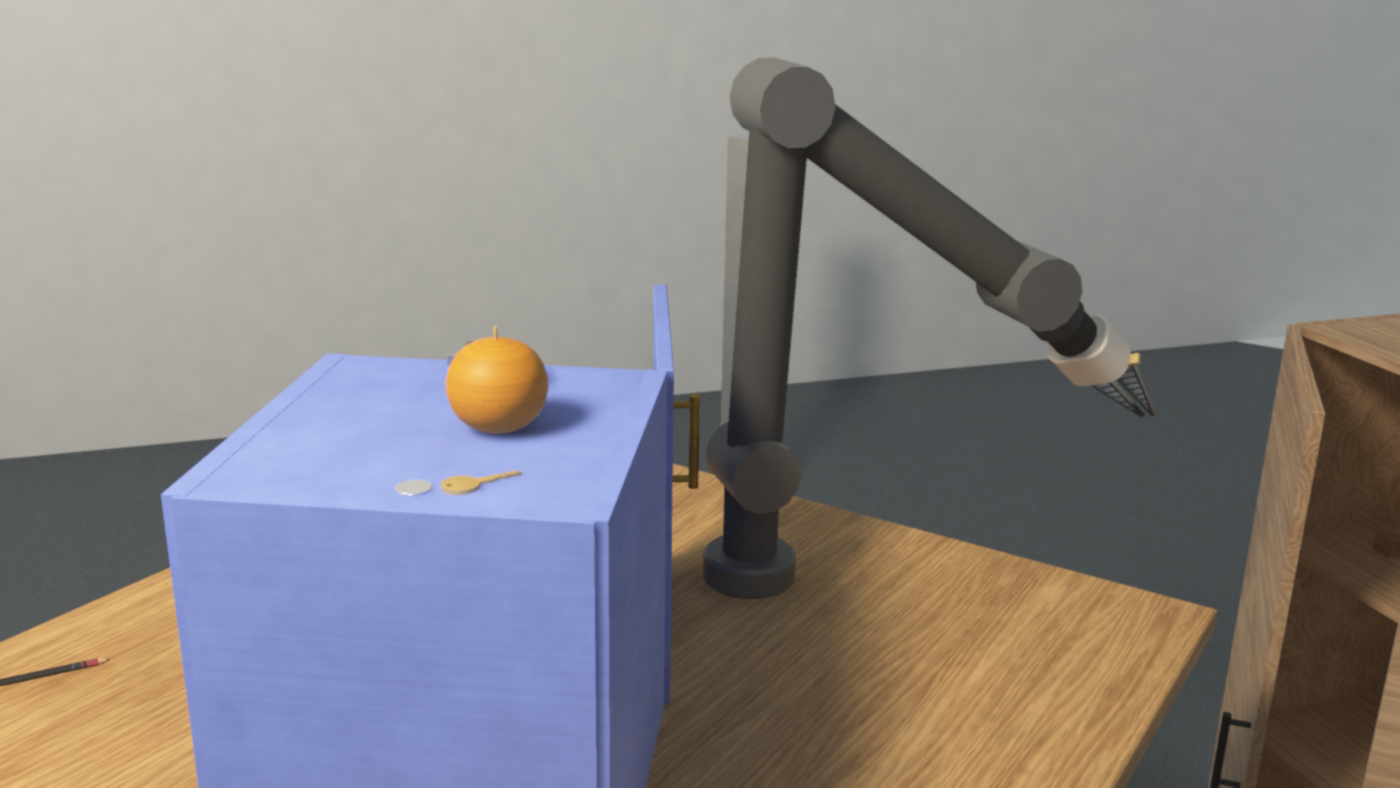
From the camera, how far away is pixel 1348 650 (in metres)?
2.111

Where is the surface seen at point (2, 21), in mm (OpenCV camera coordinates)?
(-1788, -955, 3448)

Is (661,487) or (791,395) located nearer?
(661,487)

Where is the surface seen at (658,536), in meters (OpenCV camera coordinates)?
(-0.035, 0.120, 1.134)

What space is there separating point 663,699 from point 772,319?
0.393 meters

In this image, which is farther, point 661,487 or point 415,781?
point 661,487

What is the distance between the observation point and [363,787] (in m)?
0.938

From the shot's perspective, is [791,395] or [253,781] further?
[791,395]

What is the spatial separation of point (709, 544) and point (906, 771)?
40.4cm

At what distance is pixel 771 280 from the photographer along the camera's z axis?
1351 mm

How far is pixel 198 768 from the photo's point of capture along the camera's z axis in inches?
37.46

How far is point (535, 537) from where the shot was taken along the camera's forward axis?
859 mm

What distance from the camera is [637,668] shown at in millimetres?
1039

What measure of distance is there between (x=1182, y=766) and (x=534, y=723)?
1.964 meters

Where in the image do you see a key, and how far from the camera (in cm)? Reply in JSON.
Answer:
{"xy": [471, 482], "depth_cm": 90.1}

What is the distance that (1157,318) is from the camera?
4.929 m

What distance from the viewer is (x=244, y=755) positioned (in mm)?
939

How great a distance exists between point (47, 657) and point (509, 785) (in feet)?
2.087
